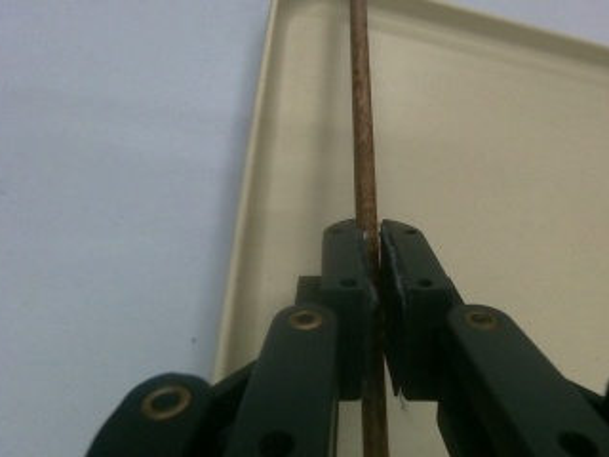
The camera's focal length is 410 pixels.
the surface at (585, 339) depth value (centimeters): 14
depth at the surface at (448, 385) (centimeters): 7
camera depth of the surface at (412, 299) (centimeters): 7
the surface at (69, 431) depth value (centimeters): 10
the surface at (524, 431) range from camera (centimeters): 5
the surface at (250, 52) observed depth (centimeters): 18
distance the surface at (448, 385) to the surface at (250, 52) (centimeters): 16
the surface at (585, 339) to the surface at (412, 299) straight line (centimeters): 11
